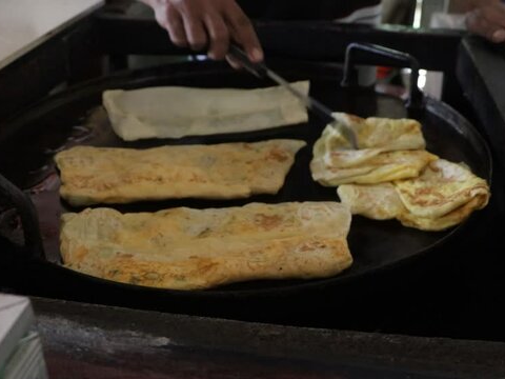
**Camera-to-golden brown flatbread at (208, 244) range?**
~1081 millimeters

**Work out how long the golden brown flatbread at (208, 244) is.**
~290 millimeters

